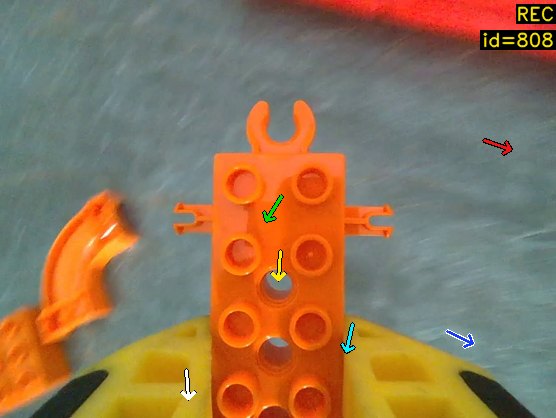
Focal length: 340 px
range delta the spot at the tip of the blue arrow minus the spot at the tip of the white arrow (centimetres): 11.1
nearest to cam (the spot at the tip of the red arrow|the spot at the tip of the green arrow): spot at the tip of the green arrow
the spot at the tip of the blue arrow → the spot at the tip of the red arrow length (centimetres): 10.7
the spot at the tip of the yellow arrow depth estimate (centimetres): 19.0
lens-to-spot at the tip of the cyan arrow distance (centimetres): 7.5
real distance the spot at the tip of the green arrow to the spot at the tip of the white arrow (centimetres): 3.9
